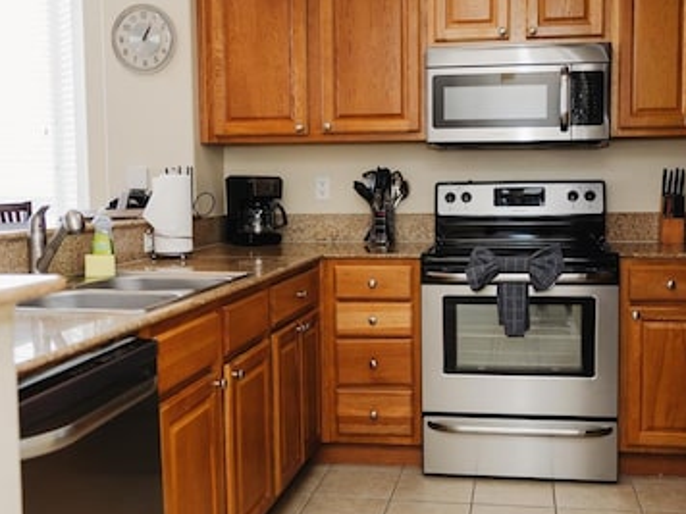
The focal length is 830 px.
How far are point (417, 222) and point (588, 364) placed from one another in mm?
1083

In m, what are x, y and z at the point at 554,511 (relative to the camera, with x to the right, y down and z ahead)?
(0.75, 0.90, 2.90)

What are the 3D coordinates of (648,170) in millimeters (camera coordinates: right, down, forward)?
(1362, -386, 3616)

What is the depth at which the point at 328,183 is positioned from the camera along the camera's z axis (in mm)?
3931

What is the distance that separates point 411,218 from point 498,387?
3.20ft

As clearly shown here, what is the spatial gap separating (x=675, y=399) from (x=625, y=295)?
44 centimetres

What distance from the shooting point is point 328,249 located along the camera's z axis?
11.6ft

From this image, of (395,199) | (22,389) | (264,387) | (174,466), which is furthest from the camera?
(395,199)

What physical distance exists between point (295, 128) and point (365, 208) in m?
0.54

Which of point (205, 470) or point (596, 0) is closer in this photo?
point (205, 470)

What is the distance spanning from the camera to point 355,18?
3.53m

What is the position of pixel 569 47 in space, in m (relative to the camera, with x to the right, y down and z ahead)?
(0.91, -0.84, 3.27)

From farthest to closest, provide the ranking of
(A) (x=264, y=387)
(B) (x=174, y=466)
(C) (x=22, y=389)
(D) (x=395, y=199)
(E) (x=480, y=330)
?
(D) (x=395, y=199) > (E) (x=480, y=330) > (A) (x=264, y=387) > (B) (x=174, y=466) > (C) (x=22, y=389)

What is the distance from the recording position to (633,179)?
11.9 feet

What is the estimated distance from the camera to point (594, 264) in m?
3.09

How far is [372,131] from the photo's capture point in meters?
3.57

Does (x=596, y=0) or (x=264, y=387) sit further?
(x=596, y=0)

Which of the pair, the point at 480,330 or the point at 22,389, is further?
the point at 480,330

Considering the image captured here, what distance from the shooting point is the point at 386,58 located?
11.5 feet

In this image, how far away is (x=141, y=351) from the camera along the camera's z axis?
1720mm

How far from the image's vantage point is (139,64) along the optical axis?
3.68m

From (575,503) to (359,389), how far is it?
944 millimetres

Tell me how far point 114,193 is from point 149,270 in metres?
1.11
